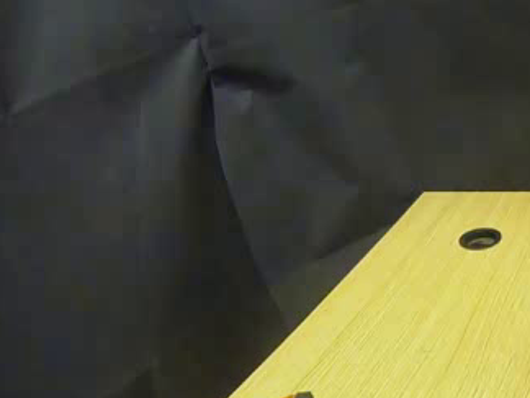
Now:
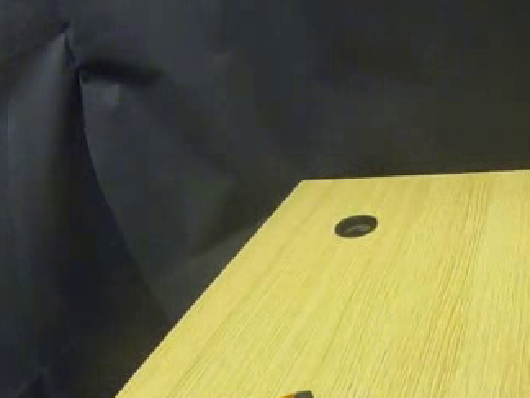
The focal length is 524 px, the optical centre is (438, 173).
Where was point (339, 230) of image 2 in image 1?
[463, 241]
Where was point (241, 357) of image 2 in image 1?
[364, 360]
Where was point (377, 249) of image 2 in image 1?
[501, 262]
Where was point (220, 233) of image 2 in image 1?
[341, 239]
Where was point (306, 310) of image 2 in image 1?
[432, 317]
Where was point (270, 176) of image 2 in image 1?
[397, 186]
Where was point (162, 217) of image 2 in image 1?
[286, 220]
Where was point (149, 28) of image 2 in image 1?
[281, 37]
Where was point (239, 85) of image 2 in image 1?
[371, 96]
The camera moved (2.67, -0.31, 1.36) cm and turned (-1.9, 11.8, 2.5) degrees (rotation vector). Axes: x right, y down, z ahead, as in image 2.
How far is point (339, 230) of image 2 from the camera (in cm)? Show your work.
In image 1: (463, 241)
Lens distortion: too large to triangulate
Estimated depth ≈ 62.7 cm
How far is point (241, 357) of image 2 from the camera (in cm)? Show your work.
In image 1: (364, 360)
Lens distortion: too large to triangulate
Estimated depth ≈ 42.9 cm
